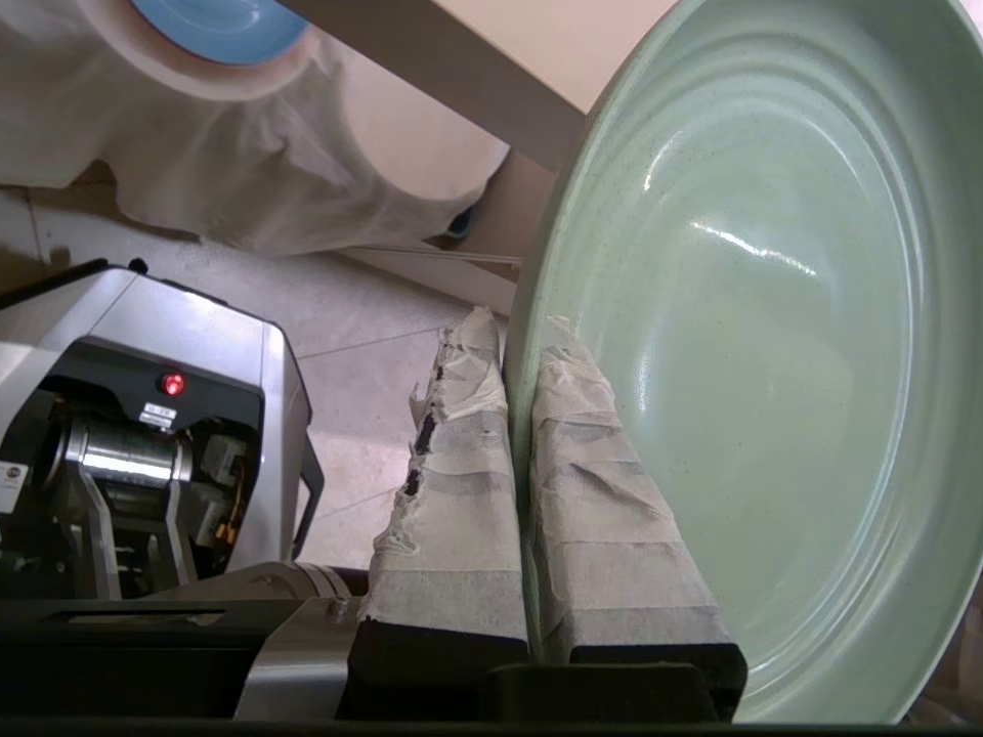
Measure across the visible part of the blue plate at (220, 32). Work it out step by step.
Real span ≈ 12.1 cm
Endpoints: (161, 32), (302, 32)
Span in pixels = 302 - 161 = 141 px
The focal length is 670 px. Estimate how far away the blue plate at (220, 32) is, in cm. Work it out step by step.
Depth = focal length × real span / span in pixels = 670 × 12.1 / 141 = 57.5 cm
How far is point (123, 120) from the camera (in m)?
0.602
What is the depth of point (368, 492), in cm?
139.6
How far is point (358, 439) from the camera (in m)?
1.358
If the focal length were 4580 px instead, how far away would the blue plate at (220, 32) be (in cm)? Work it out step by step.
Depth = focal length × real span / span in pixels = 4580 × 12.1 / 141 = 393.0 cm
